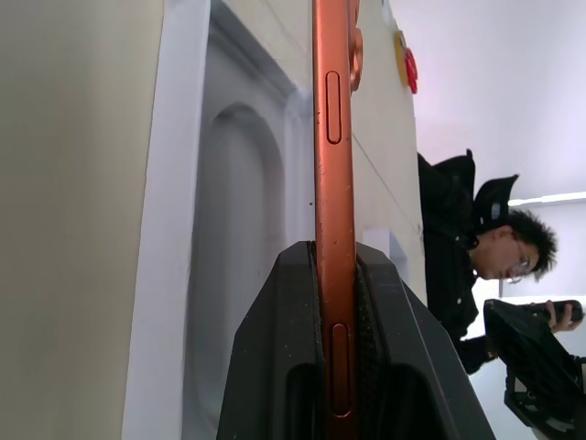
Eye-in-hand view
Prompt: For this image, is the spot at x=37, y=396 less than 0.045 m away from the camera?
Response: No.

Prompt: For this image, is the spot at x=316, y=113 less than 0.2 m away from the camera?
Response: Yes.

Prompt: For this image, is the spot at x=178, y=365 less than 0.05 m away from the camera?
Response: No.

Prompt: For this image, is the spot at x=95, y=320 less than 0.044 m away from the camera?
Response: No.

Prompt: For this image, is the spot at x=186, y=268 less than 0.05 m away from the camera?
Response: No.

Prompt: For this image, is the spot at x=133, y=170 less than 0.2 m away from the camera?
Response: Yes.

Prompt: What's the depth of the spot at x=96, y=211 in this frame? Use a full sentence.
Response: The camera is separated from the spot at x=96, y=211 by 0.101 m.

